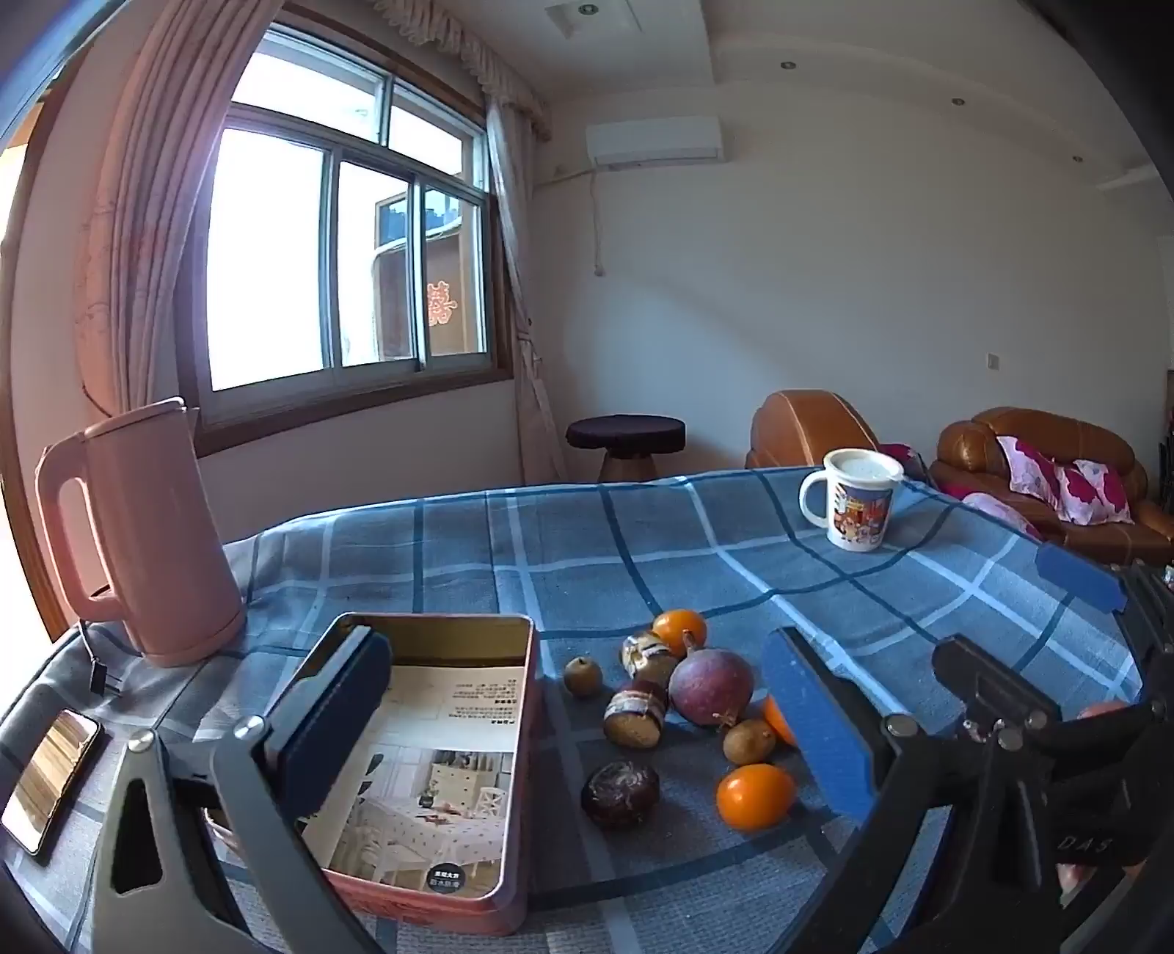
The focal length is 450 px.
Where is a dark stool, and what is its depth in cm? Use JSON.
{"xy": [625, 437], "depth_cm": 207.7}
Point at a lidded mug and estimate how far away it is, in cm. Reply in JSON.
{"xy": [855, 500], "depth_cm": 41.4}
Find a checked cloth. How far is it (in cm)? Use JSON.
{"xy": [660, 544], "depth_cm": 46.0}
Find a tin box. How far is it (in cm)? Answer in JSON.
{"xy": [513, 807], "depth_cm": 15.0}
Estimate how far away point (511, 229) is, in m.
2.01
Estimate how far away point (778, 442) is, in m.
1.50
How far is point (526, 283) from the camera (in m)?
2.21
